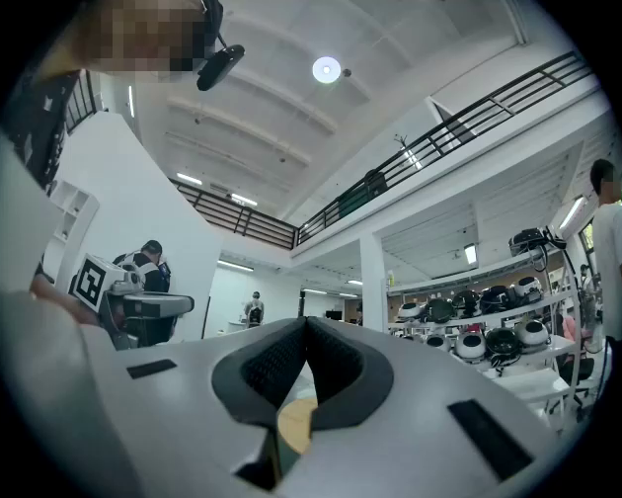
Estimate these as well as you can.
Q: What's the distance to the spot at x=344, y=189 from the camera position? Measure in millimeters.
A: 6125 mm.
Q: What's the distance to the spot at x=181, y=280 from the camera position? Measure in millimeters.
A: 1371 mm.
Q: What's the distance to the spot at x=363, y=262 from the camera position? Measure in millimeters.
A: 2087 mm.
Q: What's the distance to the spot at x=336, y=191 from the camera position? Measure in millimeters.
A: 6285 mm.
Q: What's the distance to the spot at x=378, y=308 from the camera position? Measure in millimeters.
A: 1723 mm.
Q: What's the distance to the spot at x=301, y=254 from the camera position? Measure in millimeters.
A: 3729 mm.
